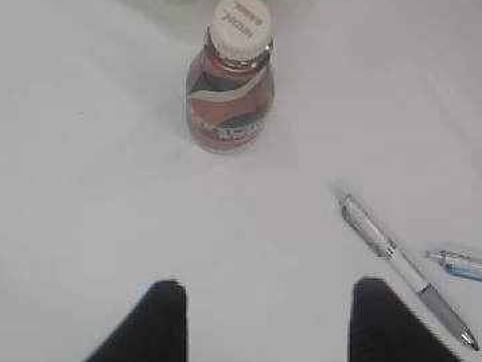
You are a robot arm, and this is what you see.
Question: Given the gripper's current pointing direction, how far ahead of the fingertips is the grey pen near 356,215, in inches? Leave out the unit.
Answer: 12.9

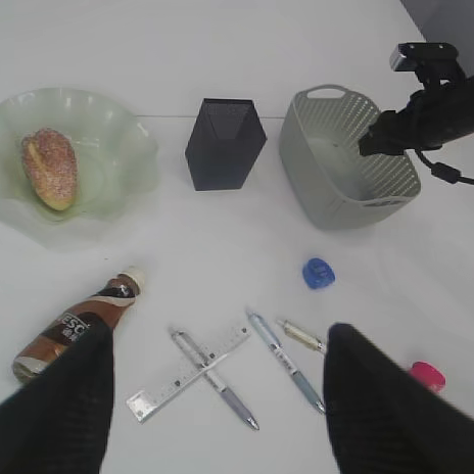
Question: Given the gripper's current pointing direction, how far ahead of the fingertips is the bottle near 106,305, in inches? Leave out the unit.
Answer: 14.3

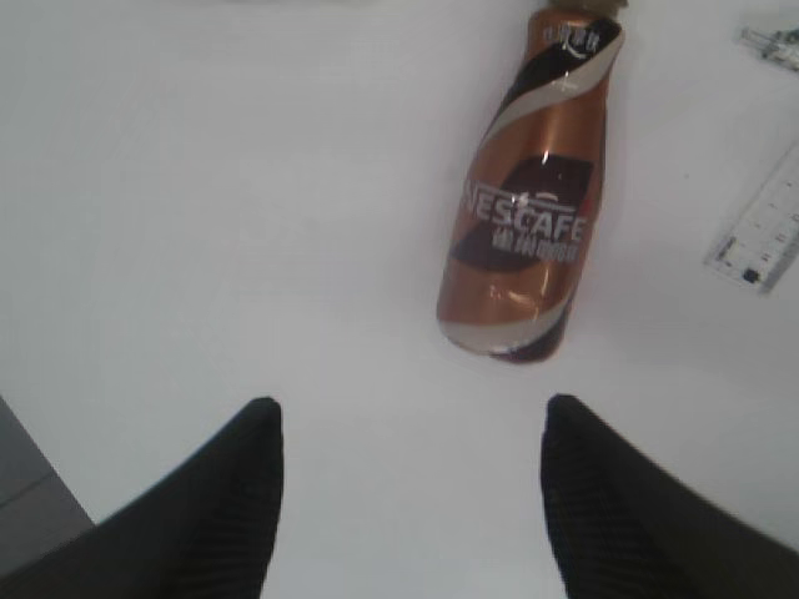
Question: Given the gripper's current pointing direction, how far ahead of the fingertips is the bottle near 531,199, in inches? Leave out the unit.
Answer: 5.2

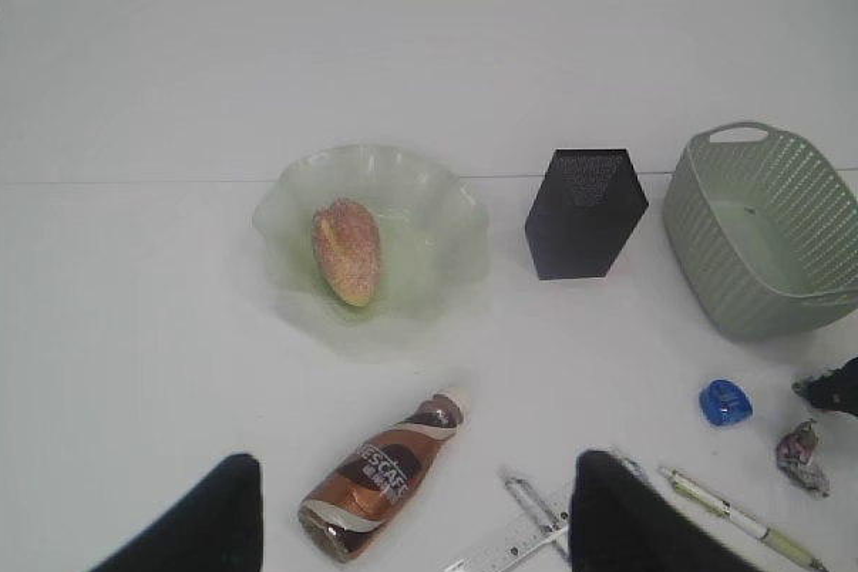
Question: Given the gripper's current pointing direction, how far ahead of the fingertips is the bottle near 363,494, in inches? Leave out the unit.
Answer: 12.7

